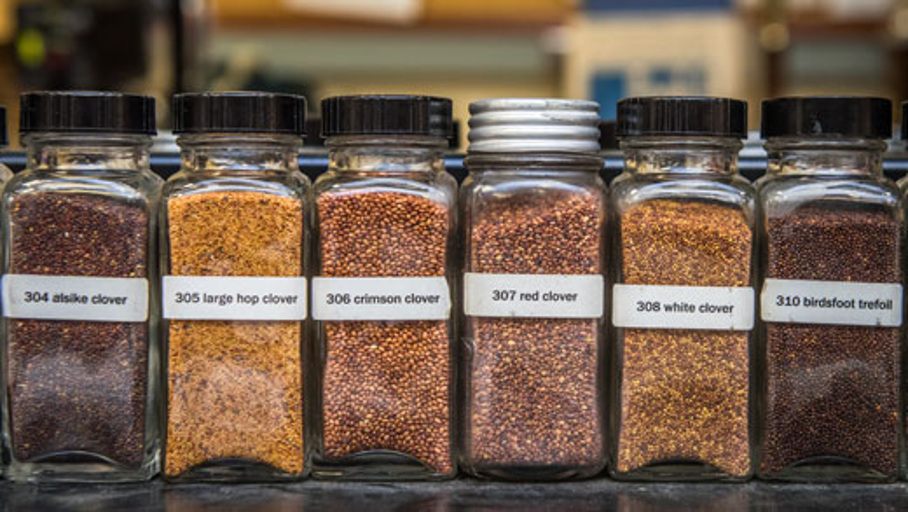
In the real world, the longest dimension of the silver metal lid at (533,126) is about 3.7 centimeters.
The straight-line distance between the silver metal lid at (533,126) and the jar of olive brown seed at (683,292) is 6.5 centimeters.
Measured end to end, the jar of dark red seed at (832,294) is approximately 11.1 centimeters.
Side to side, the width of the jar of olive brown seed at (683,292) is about 4.1 centimeters.
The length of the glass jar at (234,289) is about 11.1 centimeters.
